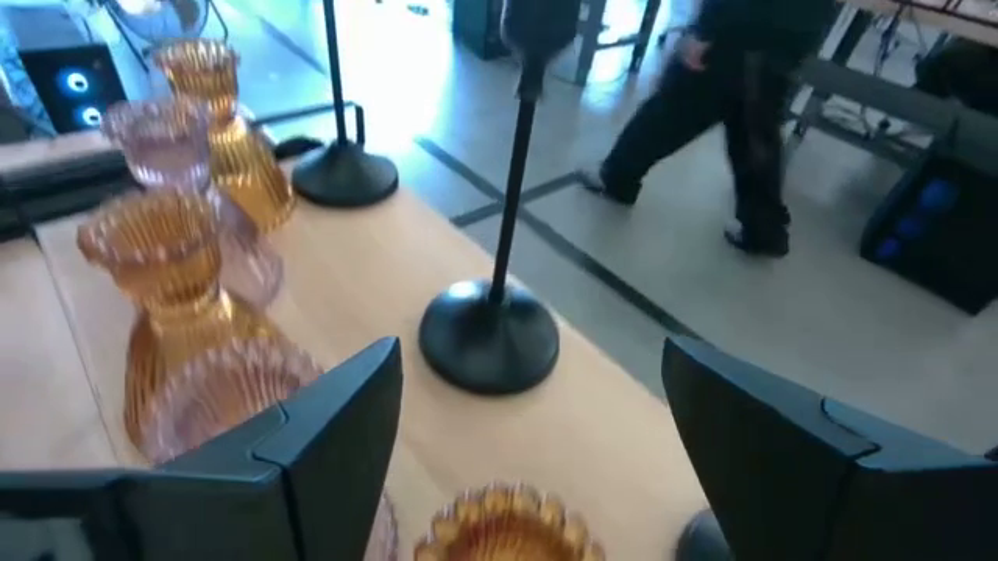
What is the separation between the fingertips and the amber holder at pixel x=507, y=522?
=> Around 3.4 centimetres to the amber holder at pixel x=507, y=522.
